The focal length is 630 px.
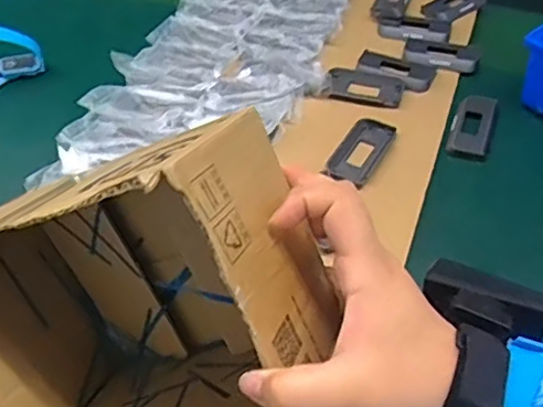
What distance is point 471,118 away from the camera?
21.74 inches

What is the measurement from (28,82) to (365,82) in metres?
0.34

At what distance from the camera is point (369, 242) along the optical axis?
1.015ft

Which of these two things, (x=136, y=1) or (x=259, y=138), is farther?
(x=136, y=1)

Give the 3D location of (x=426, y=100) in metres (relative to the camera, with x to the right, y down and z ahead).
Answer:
(0.146, -0.096, 0.578)

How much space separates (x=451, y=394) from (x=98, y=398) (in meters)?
0.26

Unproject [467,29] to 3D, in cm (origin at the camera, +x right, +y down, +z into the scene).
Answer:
(20.9, -18.5, 65.0)

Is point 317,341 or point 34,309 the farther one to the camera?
point 34,309

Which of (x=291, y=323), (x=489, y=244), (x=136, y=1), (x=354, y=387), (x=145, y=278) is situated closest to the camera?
(x=354, y=387)

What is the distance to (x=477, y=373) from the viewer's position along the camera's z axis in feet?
0.95

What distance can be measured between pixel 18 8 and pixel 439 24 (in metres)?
0.47

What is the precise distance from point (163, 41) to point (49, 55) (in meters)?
0.12

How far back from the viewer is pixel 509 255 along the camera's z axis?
462mm

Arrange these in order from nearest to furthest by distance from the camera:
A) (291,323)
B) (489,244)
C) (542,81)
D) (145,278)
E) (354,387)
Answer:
(354,387)
(291,323)
(145,278)
(489,244)
(542,81)

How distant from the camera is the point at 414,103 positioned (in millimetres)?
577

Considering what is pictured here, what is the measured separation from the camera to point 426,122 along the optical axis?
554mm

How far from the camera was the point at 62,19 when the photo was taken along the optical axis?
718mm

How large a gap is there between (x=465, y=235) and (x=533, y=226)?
0.186 feet

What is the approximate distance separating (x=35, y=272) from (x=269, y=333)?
20.8cm

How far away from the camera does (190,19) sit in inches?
26.66

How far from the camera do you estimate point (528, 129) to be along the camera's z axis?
546 millimetres

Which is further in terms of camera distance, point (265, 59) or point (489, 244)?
point (265, 59)

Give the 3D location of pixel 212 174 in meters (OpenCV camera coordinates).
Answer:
(-0.026, -0.013, 0.297)
